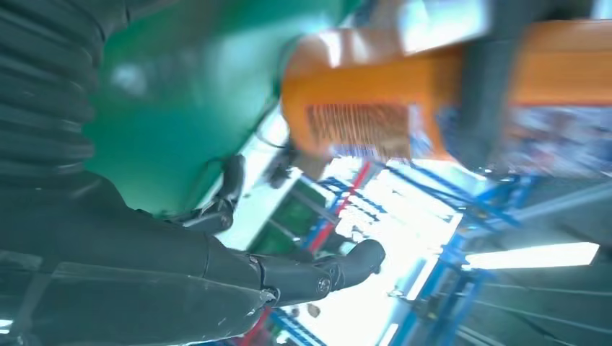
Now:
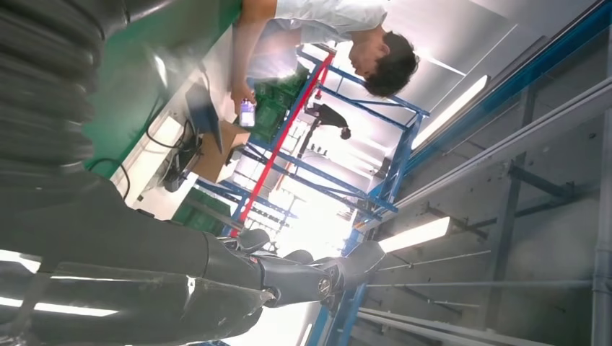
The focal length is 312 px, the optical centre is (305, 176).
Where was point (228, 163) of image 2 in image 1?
[333, 163]
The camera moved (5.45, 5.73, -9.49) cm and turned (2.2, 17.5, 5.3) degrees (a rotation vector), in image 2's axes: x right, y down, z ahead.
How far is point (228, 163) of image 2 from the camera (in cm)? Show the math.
In image 1: (333, 163)
Lens distortion: small
Without the rotation = (333, 163) rotated by (-2.2, -17.5, -5.3) degrees = (236, 177)
Shift in y = 177 - 163 = 14 px
Pixels from centre = 177 - 176 = 1 px
Depth = (focal length * move down - pixels from centre * move ahead) / shift = (312 * 5.73 - 1 * (-9.49)) / 14 = (1787.76 - (-9.49)) / 14 = 1797.25 / 14 = 128.4 cm
